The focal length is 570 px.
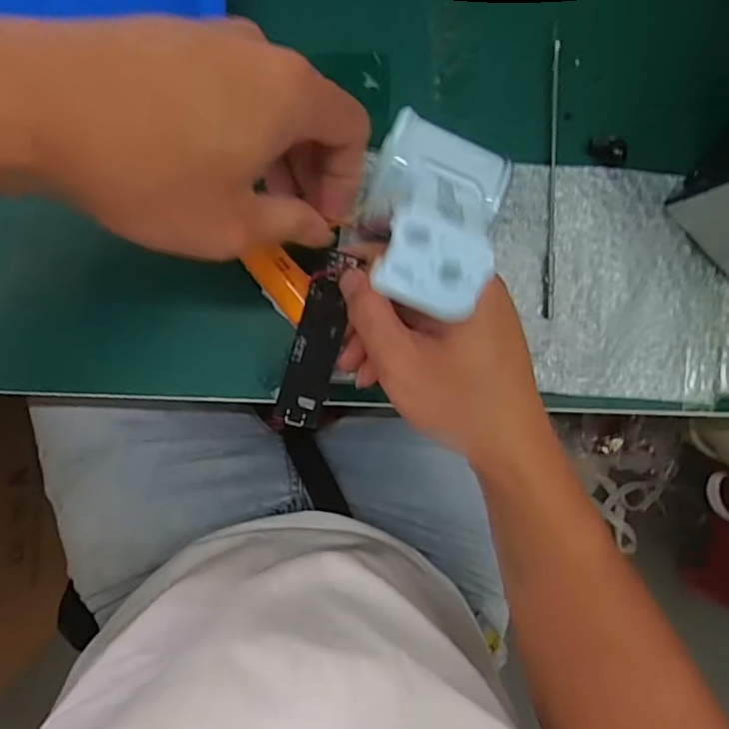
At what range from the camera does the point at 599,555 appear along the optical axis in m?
0.259

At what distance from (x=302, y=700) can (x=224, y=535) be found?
7.33 inches

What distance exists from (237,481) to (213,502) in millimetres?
24

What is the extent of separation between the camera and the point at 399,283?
0.578 ft

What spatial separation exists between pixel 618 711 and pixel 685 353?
0.621ft

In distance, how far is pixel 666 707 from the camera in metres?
0.265

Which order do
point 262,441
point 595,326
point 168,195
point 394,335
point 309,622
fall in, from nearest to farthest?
point 168,195
point 394,335
point 309,622
point 595,326
point 262,441

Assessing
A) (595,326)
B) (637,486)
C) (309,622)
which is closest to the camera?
(309,622)

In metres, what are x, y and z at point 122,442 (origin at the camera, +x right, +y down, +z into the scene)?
(-0.190, 0.061, 0.449)

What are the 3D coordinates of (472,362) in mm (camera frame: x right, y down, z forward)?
(45, -1, 240)

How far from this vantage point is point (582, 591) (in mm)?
267

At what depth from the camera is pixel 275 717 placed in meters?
0.232

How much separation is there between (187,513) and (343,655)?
0.216m

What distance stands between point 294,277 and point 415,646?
0.666 ft

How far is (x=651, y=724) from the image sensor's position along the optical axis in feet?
0.870

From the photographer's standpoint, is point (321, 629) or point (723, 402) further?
point (723, 402)

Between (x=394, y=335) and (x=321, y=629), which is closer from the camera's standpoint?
(x=394, y=335)

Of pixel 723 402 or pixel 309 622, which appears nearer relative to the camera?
pixel 309 622

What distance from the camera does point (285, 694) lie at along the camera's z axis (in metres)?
0.241

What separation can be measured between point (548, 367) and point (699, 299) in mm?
94

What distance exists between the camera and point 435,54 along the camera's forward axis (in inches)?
12.05

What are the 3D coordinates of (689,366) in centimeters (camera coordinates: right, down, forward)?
(18.5, 0.1, 32.6)

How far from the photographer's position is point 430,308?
178mm
